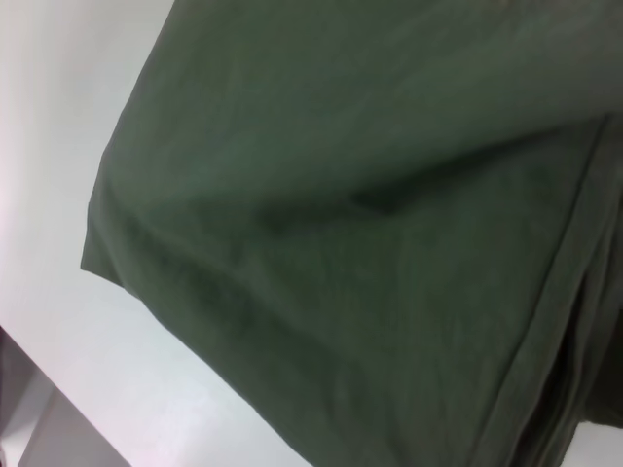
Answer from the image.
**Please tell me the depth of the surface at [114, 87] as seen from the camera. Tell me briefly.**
Close to 35.1 cm.

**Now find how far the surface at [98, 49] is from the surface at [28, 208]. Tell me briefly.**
About 11.6 cm.

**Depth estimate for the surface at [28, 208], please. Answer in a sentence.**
It's roughly 39.2 cm from the lens.

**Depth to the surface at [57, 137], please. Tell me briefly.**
Around 37.9 cm.

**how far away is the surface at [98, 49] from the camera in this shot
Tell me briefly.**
About 36.0 cm.

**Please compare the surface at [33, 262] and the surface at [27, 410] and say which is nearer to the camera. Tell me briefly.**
The surface at [33, 262], I think.

